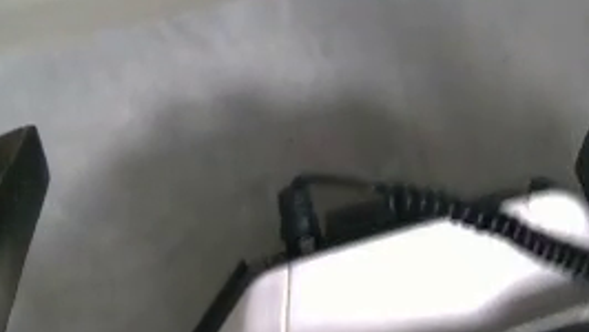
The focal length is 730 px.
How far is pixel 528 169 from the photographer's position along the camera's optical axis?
766 millimetres

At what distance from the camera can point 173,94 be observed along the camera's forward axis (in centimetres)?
71.5

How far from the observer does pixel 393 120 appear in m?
0.75

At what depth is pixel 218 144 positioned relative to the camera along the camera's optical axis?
0.72 m

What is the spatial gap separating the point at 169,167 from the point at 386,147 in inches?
8.71

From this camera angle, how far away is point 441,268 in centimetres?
50.5

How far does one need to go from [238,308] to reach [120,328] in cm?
25.7

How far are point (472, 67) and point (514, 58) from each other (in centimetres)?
4.7

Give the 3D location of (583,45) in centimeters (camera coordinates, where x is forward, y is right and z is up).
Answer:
(77.8, 30.4, 12.7)

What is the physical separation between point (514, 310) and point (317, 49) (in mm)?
341

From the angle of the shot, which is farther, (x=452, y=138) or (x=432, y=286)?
(x=452, y=138)

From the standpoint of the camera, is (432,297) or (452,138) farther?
(452,138)

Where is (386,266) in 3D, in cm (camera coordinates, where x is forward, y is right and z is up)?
(50.2, 6.3, -7.0)

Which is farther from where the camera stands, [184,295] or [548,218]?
[184,295]

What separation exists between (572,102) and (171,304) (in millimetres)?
467

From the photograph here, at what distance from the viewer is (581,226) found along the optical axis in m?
0.51

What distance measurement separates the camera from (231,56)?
0.72m

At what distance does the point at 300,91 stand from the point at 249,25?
0.275ft

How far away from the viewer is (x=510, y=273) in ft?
1.67

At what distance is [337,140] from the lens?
0.74 metres

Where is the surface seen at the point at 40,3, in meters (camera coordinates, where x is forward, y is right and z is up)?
(0.507, -0.180, 0.115)
